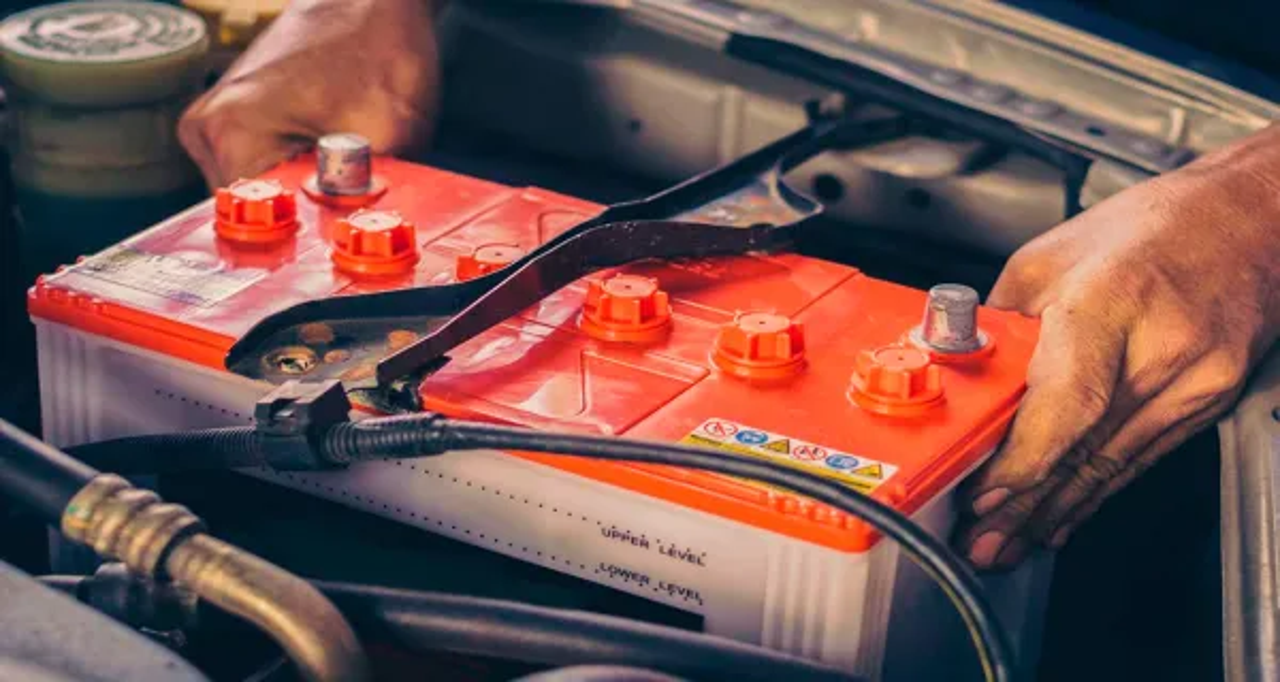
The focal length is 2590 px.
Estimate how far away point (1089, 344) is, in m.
0.74
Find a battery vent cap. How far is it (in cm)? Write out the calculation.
Position in the image: (626, 310)
Endpoints: (583, 307), (670, 312)
Size in the image = √((670 − 583)² + (312 − 307)²) = 87 px
Physical size ≈ 2.5 cm
Distance = focal length × physical size / size in the image = 2590 × 2.5 / 87 = 74.4 cm
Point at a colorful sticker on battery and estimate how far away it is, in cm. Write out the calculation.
Position in the image: (792, 452)
Endpoints: (694, 429), (892, 476)
Size in the image = √((892 − 694)² + (476 − 429)²) = 204 px
Physical size ≈ 5.4 cm
Distance = focal length × physical size / size in the image = 2590 × 5.4 / 204 = 68.6 cm
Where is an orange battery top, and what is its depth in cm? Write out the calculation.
Position in the image: (592, 335)
Endpoints: (37, 284), (1001, 429)
Size in the image = √((1001 − 37)² + (429 − 284)²) = 975 px
Physical size ≈ 27.8 cm
Distance = focal length × physical size / size in the image = 2590 × 27.8 / 975 = 73.8 cm
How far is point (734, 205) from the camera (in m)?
0.83
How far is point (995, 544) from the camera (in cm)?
73.1
